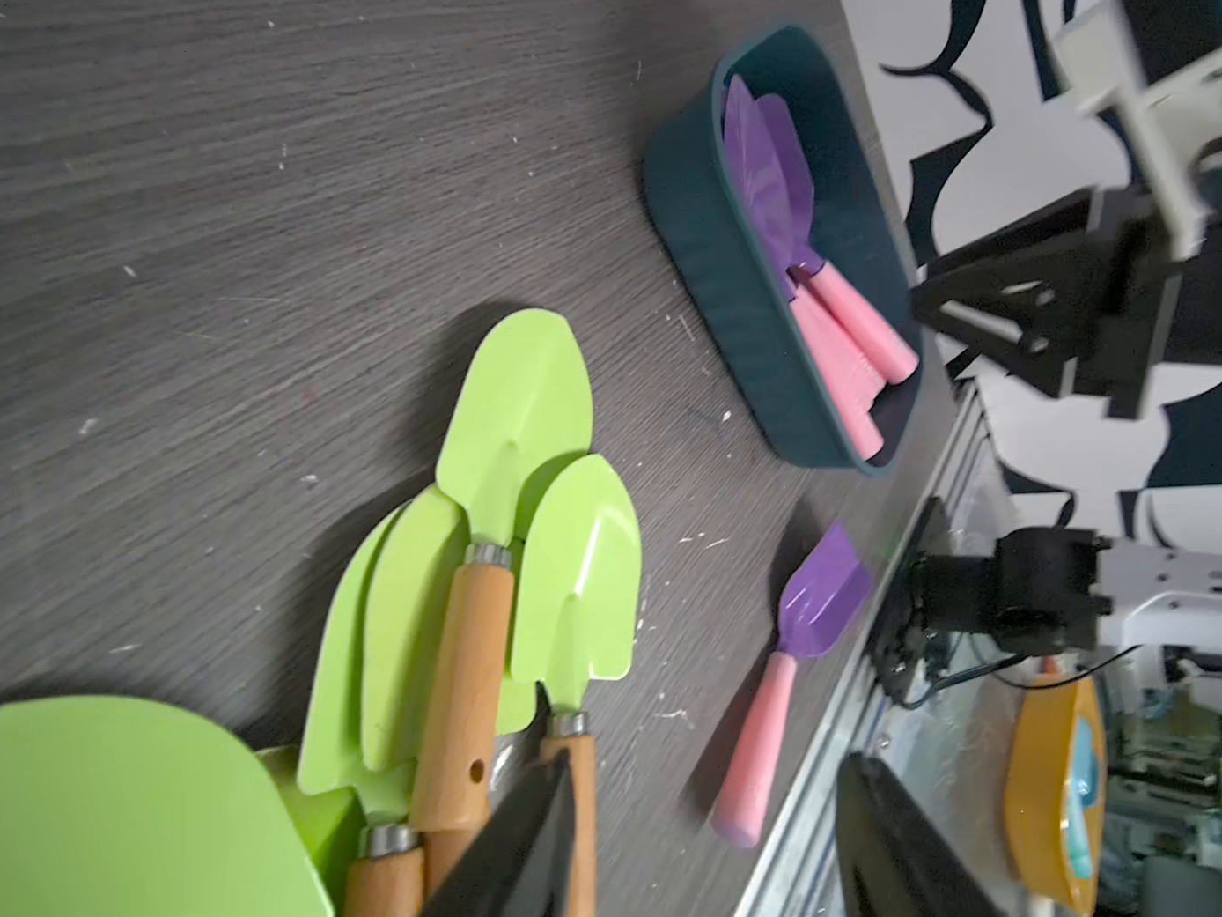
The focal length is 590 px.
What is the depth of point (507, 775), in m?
0.23
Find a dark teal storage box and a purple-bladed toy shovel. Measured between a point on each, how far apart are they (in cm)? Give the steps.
Dark teal storage box: at (694, 204), depth ~ 29.6 cm
Purple-bladed toy shovel: at (829, 586), depth ~ 41.1 cm
Gap across the image ~ 22.3 cm
Depth gap = 41.1 - 29.6 = 11.5 cm
Distance = sqrt(gap across the image**2 + depth gap**2) = sqrt(22.3**2 + 11.5**2) = 25.1 cm
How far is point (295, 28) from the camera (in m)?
0.20
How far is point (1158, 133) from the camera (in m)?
0.21
